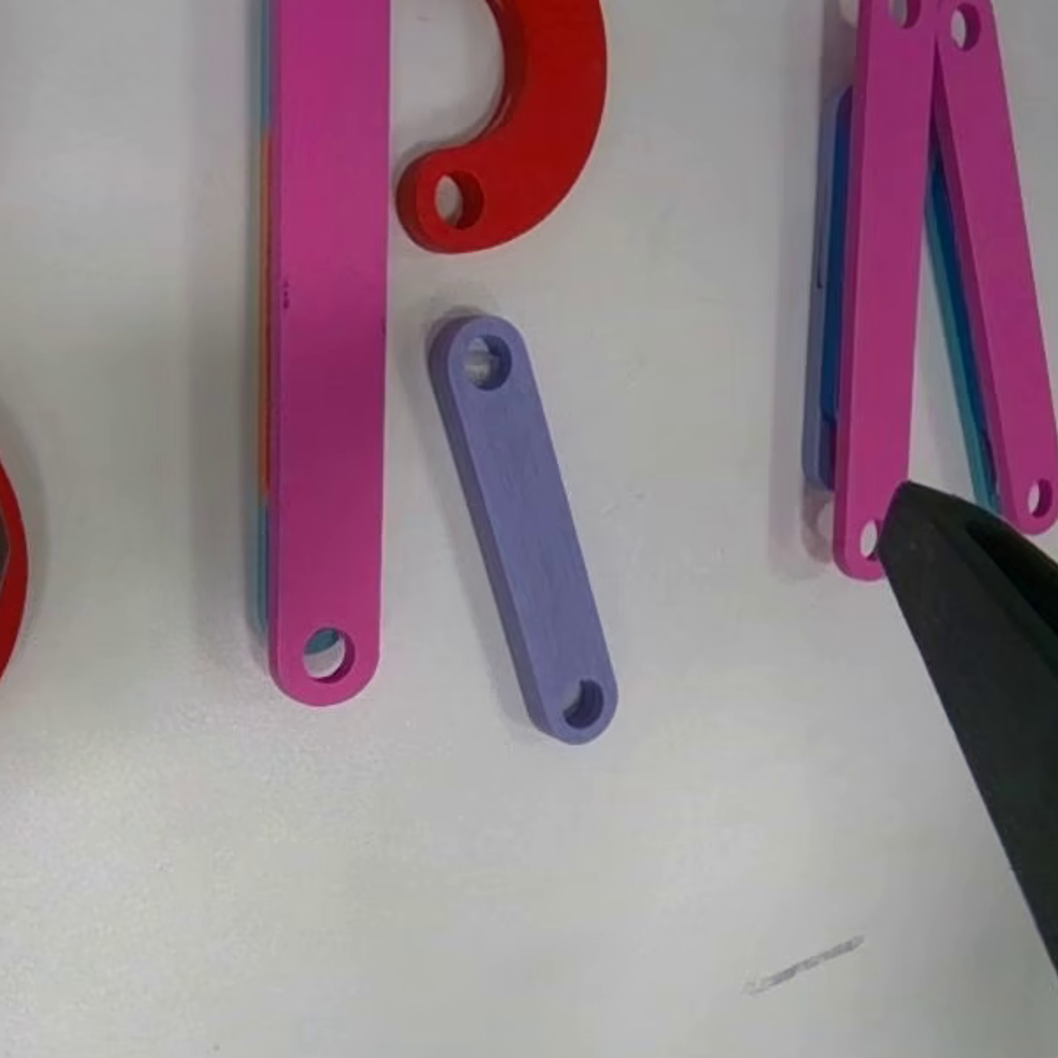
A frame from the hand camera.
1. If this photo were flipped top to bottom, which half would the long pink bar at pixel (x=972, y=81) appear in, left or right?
right
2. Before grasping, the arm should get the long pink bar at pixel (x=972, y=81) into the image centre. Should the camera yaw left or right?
right
